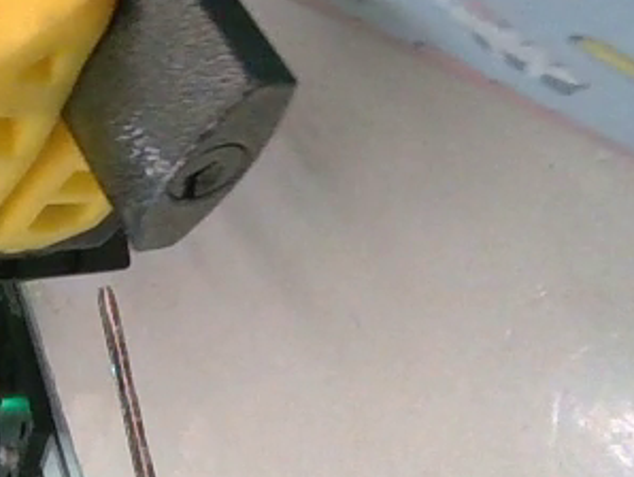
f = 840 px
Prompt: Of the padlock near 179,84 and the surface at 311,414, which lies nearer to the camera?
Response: the padlock near 179,84

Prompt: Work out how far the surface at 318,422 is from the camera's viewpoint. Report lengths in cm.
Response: 20.6 cm

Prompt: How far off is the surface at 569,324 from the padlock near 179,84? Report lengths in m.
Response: 0.085 m

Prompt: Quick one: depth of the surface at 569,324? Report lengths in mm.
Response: 150 mm

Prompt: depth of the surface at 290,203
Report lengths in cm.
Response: 22.4 cm

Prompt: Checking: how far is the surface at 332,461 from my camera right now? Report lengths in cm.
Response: 20.0 cm

